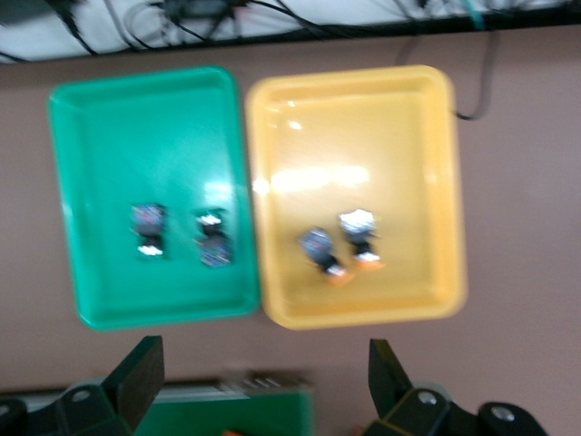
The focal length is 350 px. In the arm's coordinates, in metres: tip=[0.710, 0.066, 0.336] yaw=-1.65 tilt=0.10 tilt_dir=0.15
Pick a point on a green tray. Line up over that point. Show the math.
Green tray: at (148, 138)
Where the gripper would land: (288, 257)
Gap right in the image ≈ -0.194 m
Gap up in the image ≈ 0.168 m
Image right, in the arm's axes = (cos(yaw), sin(yaw)) = (cos(-1.65), sin(-1.65)) = (-0.079, -0.997)
Image up, in the arm's axes = (-sin(yaw), cos(yaw)) = (0.997, -0.079)
Move = gap right * image right + gap up * image up = -0.194 * (-0.079, -0.997) + 0.168 * (0.997, -0.079) = (0.183, 0.180) m
Target = tip + move = (0.710, 0.066) + (0.183, 0.180) = (0.893, 0.246) m
Length of the move = sqrt(0.183^2 + 0.180^2) = 0.257 m
Lined up before moving (within 0.02 m)? 0.257 >= 0.02, so no
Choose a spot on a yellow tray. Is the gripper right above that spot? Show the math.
Yellow tray: at (346, 141)
Where the gripper would land: (288, 257)
Gap right in the image ≈ 0.082 m
Gap up in the image ≈ 0.160 m
Image right, in the arm's axes = (cos(yaw), sin(yaw)) = (cos(-1.65), sin(-1.65)) = (-0.079, -0.997)
Image up, in the arm's axes = (-sin(yaw), cos(yaw)) = (0.997, -0.079)
Move = gap right * image right + gap up * image up = 0.082 * (-0.079, -0.997) + 0.160 * (0.997, -0.079) = (0.153, -0.094) m
Target = tip + move = (0.710, 0.066) + (0.153, -0.094) = (0.863, -0.028) m
Length of the move = sqrt(0.153^2 + (-0.094)^2) = 0.180 m
Lined up (within 0.02 m)? 0.180 >= 0.02, so no
